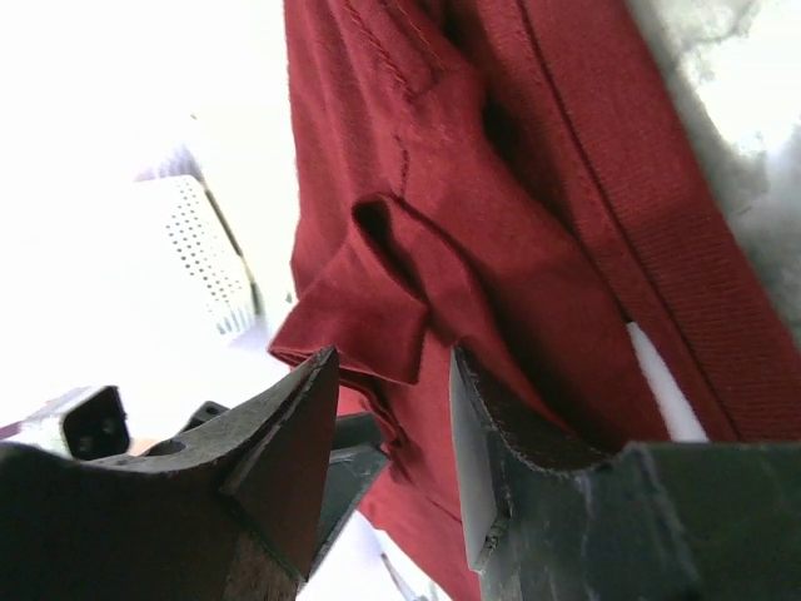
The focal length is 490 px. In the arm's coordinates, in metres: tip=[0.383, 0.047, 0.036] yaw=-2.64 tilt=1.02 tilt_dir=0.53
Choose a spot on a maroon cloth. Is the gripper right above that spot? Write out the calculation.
Maroon cloth: at (507, 203)
Spot straight below the gripper: (394, 358)
Error right in the picture ≈ 0.023 m
Error up in the picture ≈ 0.072 m
Picture right, in the arm's axes = (cos(yaw), sin(yaw)) = (cos(-2.64), sin(-2.64)) = (-0.877, -0.481)
Picture up, in the arm's axes = (-sin(yaw), cos(yaw)) = (0.481, -0.877)
Move = error right * picture right + error up * picture up = 0.023 * (-0.877, -0.481) + 0.072 * (0.481, -0.877) = (0.014, -0.074) m
New position = tip + move = (0.383, 0.047) + (0.014, -0.074) = (0.397, -0.027) m
Length of the move = sqrt(0.014^2 + (-0.074)^2) = 0.075 m
Lined up (within 0.02 m)? 0.075 >= 0.02, so no
